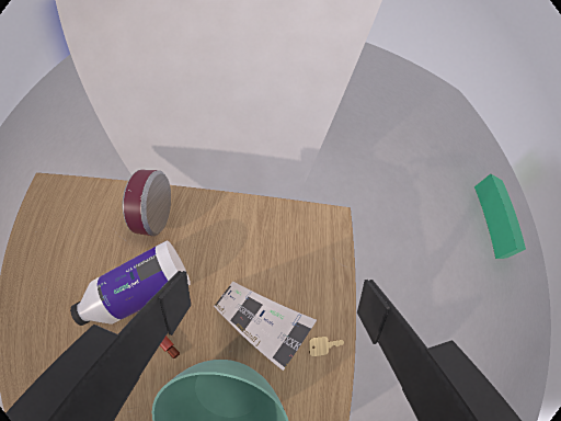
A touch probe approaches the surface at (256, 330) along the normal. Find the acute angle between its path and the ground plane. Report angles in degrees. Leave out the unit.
30
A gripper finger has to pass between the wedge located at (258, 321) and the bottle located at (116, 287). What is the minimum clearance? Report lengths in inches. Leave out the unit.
1.6
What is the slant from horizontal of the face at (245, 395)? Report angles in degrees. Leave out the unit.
0
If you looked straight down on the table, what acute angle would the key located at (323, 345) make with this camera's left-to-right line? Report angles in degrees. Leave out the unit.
2
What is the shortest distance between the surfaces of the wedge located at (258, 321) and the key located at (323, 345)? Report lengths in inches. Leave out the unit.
1.8
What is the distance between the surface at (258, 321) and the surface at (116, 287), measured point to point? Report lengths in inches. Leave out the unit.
6.3
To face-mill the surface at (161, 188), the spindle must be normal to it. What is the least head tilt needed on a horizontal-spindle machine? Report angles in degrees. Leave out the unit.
0
